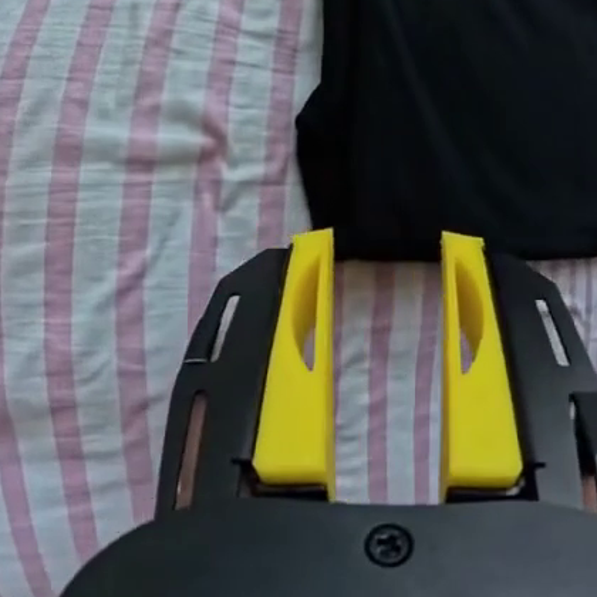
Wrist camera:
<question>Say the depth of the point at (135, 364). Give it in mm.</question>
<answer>220 mm</answer>
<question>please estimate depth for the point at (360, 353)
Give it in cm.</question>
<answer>27.3 cm</answer>
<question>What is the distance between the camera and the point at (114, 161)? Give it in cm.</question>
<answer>20.1 cm</answer>
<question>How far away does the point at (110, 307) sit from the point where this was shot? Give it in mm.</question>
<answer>211 mm</answer>
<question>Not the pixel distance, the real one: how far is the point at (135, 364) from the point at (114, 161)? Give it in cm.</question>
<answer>11.1 cm</answer>
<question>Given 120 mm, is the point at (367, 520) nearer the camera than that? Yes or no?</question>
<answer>Yes</answer>
